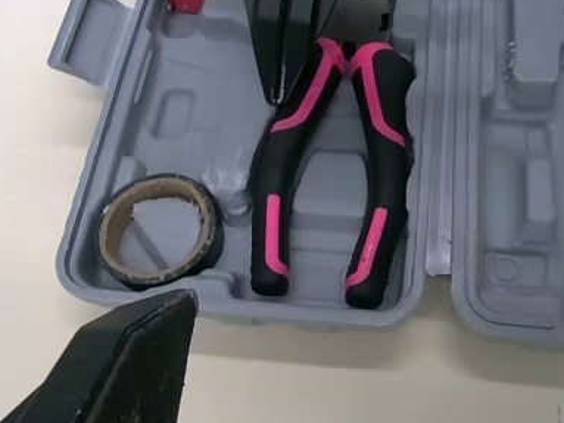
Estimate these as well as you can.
Query: the depth at the case at <186, 87>?
Result: 237 millimetres
Query: What depth does the camera see the point at <155, 385> at?
Result: 80 millimetres
Query: Estimate how far from the lens the point at <395, 224> is.
Result: 187 millimetres
Query: Depth of the point at <252, 173> from the viewer?
Result: 206 millimetres
Query: Out of the point at <433, 14> and the point at <312, 364>, which is closer in?
Result: the point at <312, 364>
Query: Estimate, in the real 3D scene, the distance from the point at <155, 385> to the case at <186, 87>.
Result: 174 millimetres
